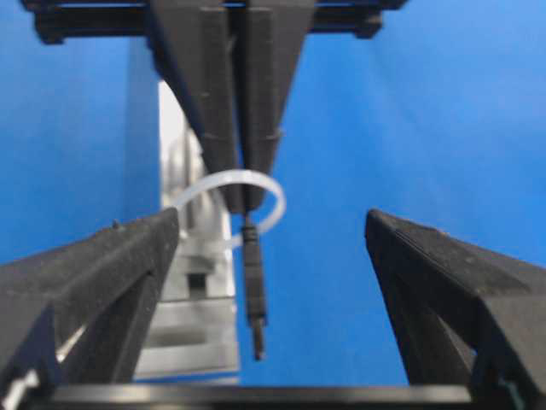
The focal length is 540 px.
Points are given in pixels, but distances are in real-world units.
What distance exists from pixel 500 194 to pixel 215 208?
0.520ft

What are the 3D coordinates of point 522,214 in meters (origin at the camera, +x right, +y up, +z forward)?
(0.134, -0.007, 0.280)

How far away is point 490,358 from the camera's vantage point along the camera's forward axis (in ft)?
0.258

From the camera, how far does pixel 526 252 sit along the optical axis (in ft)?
0.875

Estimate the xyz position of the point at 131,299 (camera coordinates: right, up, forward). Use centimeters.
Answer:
(-3.1, -2.3, 12.8)

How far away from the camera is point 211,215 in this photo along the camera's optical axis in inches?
8.77

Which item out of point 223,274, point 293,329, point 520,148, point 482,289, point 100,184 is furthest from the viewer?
point 520,148

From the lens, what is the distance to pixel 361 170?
0.290 m

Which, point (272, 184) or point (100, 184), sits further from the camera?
point (100, 184)

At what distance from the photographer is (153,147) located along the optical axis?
28.9cm

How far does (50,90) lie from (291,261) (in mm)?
171

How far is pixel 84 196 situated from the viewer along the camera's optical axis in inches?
10.57

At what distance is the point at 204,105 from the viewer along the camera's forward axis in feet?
0.570

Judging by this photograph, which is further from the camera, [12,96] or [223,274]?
[12,96]

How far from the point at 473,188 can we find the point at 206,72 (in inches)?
7.02

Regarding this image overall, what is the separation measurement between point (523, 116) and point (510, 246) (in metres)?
0.098

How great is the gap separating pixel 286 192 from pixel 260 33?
0.383 feet

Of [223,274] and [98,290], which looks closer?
[98,290]

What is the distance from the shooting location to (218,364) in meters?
0.197

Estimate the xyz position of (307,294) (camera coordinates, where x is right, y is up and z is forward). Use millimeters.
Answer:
(20, -42, 246)

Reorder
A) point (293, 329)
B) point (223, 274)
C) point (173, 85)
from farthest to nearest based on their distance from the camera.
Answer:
point (293, 329), point (223, 274), point (173, 85)

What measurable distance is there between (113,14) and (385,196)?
0.522 feet

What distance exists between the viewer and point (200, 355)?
19.9 cm
